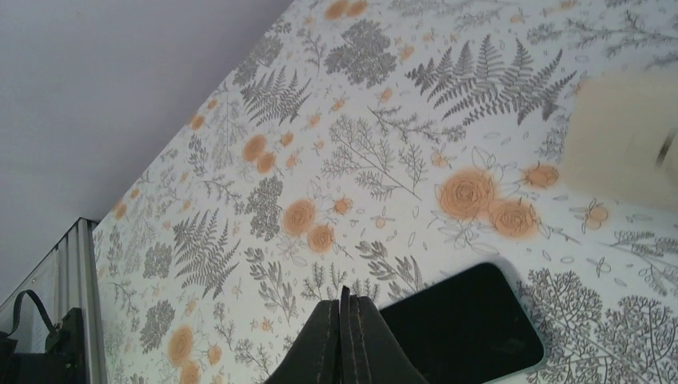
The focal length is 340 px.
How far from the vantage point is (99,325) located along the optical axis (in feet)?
1.560

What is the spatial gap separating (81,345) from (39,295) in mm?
237

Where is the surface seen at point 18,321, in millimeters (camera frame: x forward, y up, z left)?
(574, -212, 542)

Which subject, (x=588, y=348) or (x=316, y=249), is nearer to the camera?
(x=588, y=348)

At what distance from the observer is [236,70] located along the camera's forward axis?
581 millimetres

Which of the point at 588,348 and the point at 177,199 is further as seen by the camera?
the point at 177,199

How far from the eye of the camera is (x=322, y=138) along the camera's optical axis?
1.309 feet

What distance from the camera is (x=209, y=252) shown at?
0.420 m

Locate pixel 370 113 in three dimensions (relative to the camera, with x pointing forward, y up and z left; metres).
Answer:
(0.376, 0.090, -0.033)

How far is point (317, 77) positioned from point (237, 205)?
19.7cm

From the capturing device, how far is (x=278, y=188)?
403 millimetres

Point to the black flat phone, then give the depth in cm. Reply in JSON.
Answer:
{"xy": [468, 328], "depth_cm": 23.2}

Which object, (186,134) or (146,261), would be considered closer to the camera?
(146,261)

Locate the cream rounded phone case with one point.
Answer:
(624, 147)

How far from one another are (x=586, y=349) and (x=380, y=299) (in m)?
0.139

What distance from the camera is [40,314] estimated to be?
1.865 feet

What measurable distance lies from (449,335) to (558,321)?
68 mm

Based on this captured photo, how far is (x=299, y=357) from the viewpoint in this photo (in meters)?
0.062

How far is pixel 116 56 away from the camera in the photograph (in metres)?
0.539
